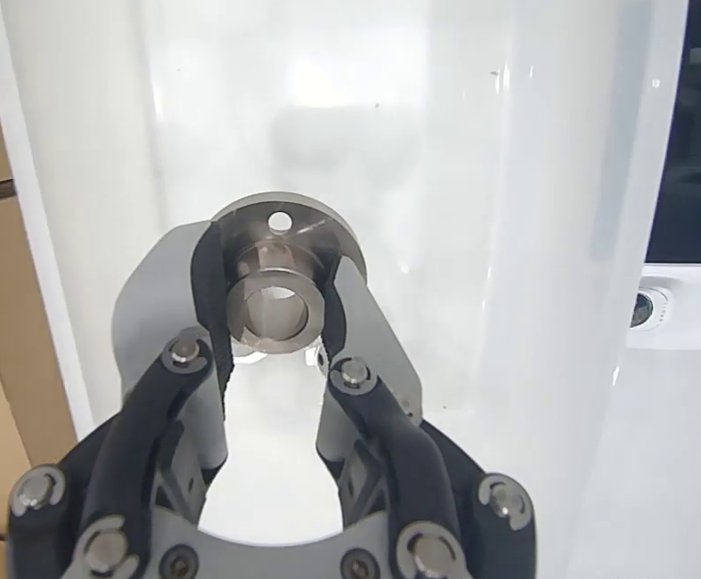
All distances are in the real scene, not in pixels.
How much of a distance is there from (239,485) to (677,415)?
1111mm

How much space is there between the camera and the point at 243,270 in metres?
0.12

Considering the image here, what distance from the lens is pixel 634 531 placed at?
3.889ft

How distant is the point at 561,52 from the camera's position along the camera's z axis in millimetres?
200

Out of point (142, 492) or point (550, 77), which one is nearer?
point (142, 492)

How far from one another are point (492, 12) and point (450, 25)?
0.060 feet

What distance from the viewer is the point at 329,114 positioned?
0.21 m

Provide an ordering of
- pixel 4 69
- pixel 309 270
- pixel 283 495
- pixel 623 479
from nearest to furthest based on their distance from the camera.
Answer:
pixel 309 270 < pixel 4 69 < pixel 283 495 < pixel 623 479

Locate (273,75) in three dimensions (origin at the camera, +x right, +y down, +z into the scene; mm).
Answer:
(-37, -104, 199)

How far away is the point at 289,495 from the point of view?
294mm

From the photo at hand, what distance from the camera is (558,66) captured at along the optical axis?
0.20 metres

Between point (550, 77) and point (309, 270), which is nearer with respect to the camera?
point (309, 270)

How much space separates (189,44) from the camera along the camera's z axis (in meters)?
0.19

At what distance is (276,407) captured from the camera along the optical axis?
0.27 m

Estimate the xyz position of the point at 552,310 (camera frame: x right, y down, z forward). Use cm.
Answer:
(10.5, 1.1, 24.6)

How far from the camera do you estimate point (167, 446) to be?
0.252 feet

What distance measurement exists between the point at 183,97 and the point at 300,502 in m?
0.27

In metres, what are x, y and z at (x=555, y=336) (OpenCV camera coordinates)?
(0.109, 0.025, 0.251)

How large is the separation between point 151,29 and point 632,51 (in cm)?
22.1

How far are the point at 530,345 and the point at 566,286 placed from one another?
0.121ft

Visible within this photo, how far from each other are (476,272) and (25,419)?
255 mm

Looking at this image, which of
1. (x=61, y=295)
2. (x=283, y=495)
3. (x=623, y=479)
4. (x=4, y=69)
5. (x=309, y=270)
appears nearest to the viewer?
(x=309, y=270)

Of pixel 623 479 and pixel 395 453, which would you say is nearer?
pixel 395 453
